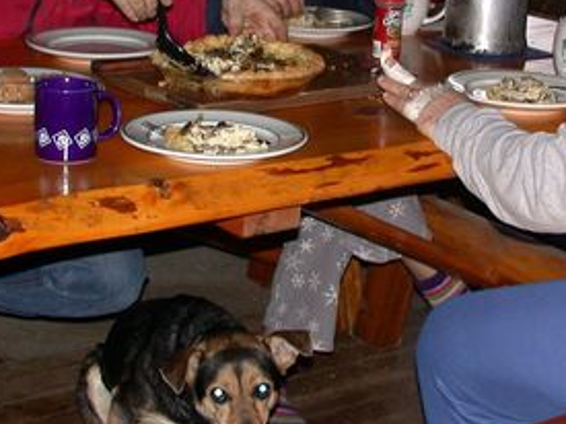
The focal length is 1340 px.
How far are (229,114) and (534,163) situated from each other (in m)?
0.56

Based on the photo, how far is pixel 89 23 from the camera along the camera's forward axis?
3.15m

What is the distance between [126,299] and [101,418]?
0.87 ft

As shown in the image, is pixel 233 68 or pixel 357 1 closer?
pixel 233 68

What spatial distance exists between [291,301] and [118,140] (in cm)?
130

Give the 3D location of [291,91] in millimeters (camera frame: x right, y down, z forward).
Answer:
(15, -221, 2455)

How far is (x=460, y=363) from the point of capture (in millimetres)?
2287

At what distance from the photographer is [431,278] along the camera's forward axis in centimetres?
355

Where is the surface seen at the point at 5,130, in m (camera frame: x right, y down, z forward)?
(-0.45, -0.13, 2.19)

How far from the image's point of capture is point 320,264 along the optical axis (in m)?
3.39

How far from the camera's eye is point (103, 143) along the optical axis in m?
2.15

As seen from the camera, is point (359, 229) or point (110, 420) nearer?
point (110, 420)

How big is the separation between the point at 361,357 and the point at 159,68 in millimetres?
1393

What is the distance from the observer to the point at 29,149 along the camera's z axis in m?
2.10

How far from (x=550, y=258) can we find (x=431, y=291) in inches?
23.3

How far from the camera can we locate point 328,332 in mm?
3392

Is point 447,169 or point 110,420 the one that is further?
point 110,420

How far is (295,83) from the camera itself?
2.48 m

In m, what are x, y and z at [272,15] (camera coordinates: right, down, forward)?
(-0.02, -0.42, 2.87)

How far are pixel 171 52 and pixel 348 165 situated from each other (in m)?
0.60

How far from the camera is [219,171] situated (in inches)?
79.5

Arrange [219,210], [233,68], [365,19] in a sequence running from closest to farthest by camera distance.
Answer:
1. [219,210]
2. [233,68]
3. [365,19]

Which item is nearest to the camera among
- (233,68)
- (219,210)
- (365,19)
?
(219,210)
